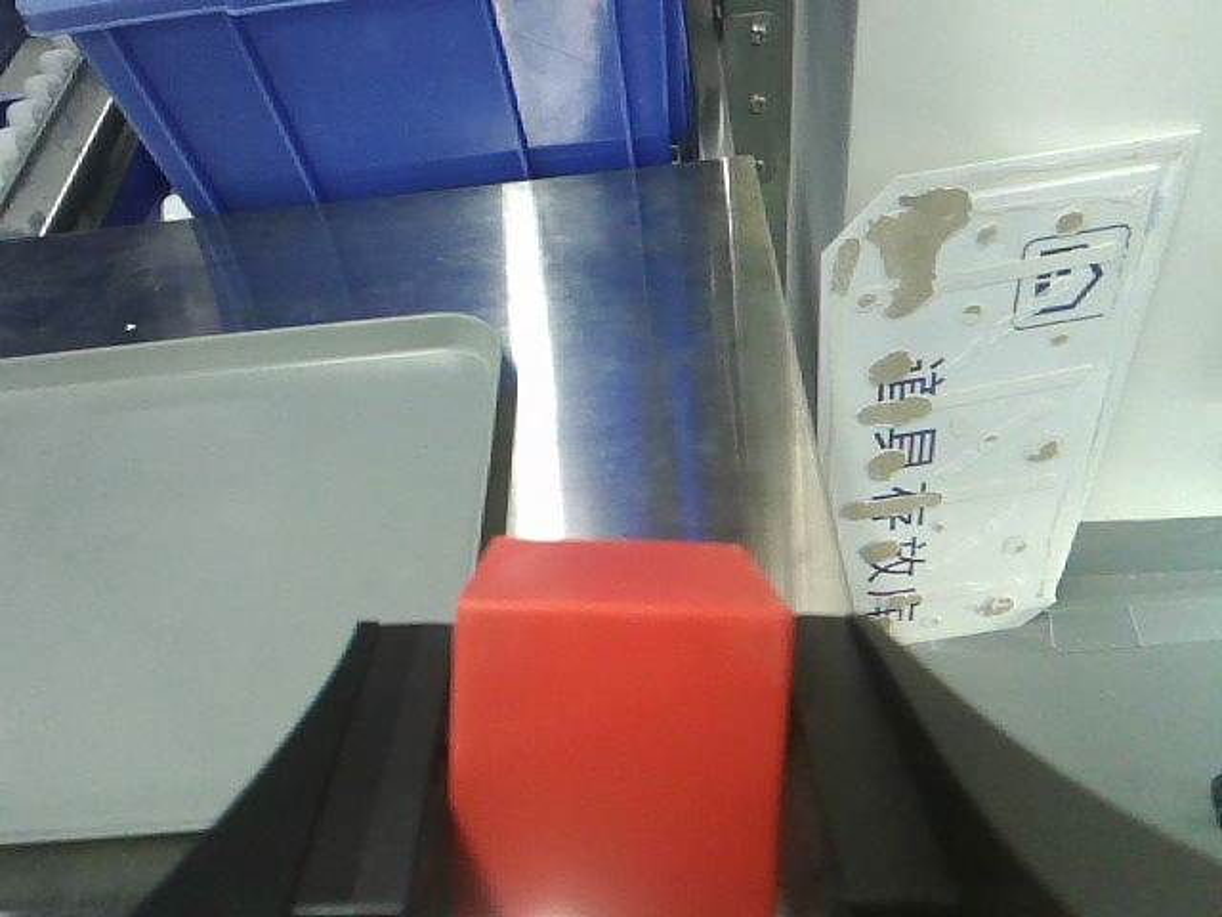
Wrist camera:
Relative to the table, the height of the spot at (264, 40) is 97 mm.
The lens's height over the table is 285 mm.
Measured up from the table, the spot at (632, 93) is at 38 mm.
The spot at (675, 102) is 20 mm above the table.
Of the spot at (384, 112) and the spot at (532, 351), the spot at (384, 112) is higher.
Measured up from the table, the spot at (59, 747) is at 0 mm.
